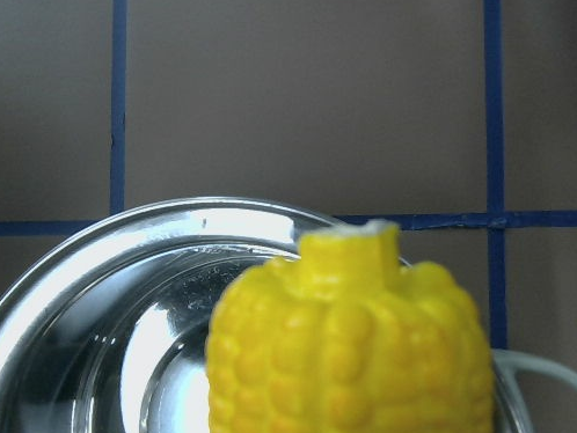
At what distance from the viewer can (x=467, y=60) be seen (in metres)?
0.342

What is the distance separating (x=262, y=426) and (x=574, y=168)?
0.299 meters

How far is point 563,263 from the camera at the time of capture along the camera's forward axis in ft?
1.068

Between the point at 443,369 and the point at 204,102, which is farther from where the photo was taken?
the point at 204,102

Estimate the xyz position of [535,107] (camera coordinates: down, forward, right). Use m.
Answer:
(-0.068, 0.335, 0.153)

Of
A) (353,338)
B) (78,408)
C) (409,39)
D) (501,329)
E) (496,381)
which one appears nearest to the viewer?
(353,338)

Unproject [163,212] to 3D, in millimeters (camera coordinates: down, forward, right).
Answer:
(-2, 226, -53)

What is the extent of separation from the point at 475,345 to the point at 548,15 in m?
0.302

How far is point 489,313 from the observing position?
1.076 feet

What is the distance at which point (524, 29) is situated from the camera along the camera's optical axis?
13.37 inches

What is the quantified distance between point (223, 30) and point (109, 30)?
0.080 meters

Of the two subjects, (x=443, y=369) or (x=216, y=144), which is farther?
(x=216, y=144)

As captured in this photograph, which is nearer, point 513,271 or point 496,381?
point 496,381

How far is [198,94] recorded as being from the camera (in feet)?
1.184

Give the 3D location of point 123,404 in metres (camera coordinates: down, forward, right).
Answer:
(0.107, 0.303, -0.094)

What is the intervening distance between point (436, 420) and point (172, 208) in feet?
0.505

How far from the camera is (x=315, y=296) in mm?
103

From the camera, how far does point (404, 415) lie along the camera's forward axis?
0.097 meters

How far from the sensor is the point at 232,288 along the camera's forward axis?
0.112 metres

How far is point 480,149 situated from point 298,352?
0.275 meters

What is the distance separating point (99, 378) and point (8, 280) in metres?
0.126

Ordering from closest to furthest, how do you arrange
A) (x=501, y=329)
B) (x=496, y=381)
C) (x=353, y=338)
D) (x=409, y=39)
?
(x=353, y=338)
(x=496, y=381)
(x=501, y=329)
(x=409, y=39)

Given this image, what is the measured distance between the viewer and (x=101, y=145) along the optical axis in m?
0.366
